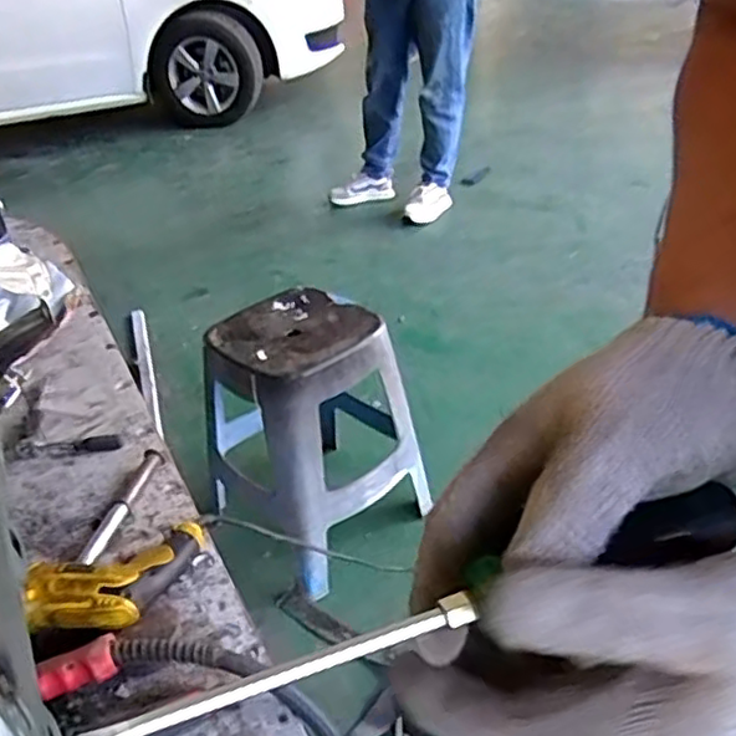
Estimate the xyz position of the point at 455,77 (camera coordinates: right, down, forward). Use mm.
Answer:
(293, -987, 2748)

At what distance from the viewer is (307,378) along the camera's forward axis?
128.5 cm

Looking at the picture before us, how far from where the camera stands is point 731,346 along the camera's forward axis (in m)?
0.302

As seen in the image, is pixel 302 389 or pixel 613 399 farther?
pixel 302 389

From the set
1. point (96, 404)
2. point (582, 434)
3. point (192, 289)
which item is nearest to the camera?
point (582, 434)

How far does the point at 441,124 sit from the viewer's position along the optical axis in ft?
9.293

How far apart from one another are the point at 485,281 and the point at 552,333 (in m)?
0.322

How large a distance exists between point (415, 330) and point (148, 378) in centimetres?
79.3

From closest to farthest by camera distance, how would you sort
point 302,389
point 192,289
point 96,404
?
1. point 96,404
2. point 302,389
3. point 192,289

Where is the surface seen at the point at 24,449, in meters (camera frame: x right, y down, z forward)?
(-0.485, 0.114, 1.036)

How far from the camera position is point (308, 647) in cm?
136.9

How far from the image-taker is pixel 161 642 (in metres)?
0.691

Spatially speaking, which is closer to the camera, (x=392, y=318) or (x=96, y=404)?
(x=96, y=404)

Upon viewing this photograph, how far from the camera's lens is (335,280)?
8.541ft

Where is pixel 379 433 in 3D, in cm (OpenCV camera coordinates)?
(2.4, 14.3, 165.1)

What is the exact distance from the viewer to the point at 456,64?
9.021 feet

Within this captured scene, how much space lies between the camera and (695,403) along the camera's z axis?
0.909 ft

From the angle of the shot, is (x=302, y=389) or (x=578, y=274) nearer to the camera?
(x=302, y=389)

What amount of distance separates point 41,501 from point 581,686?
85.4 cm

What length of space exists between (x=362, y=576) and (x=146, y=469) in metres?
0.651

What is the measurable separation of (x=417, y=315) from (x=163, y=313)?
2.721 feet

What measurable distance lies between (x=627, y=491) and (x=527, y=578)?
51mm

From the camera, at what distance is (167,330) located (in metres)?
2.392
